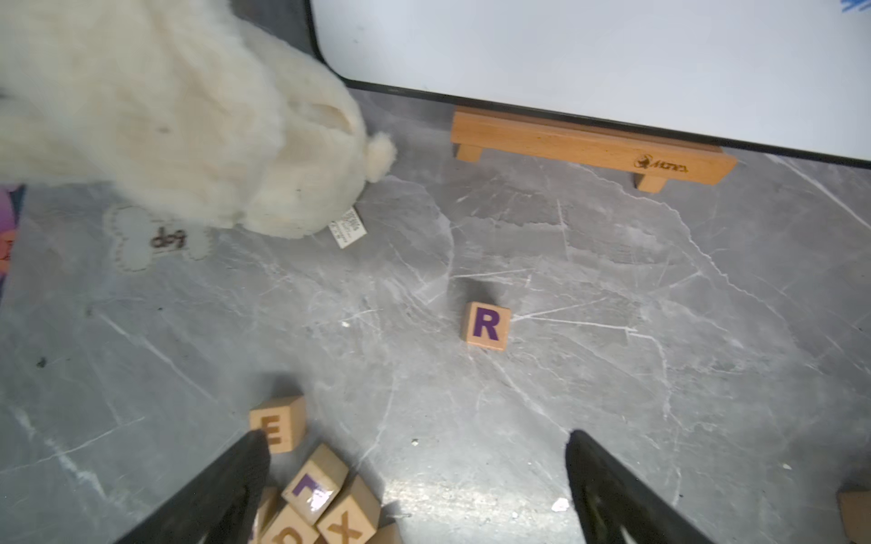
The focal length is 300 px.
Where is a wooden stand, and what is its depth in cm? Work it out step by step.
Pixel: (660, 159)
Opposite edges: (452, 132), (724, 175)
Size in pixels = √((724 − 452)² + (175 − 132)²) = 275 px
Actual size ≈ 19.0 cm
Depth = focal length × actual size ÷ size in pixels = 300 × 19.0 ÷ 275 = 20.7 cm
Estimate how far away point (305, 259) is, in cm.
25.7
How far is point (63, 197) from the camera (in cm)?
26.7
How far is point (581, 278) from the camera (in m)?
0.253
